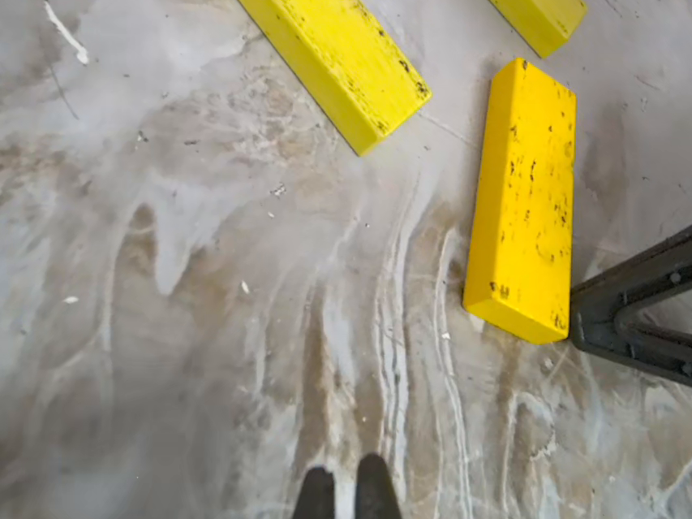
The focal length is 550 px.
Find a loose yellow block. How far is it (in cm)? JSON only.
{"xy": [522, 199], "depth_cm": 17.4}
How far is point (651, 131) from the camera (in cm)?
25.0
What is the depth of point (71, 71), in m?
0.138
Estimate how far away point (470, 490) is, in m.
0.147
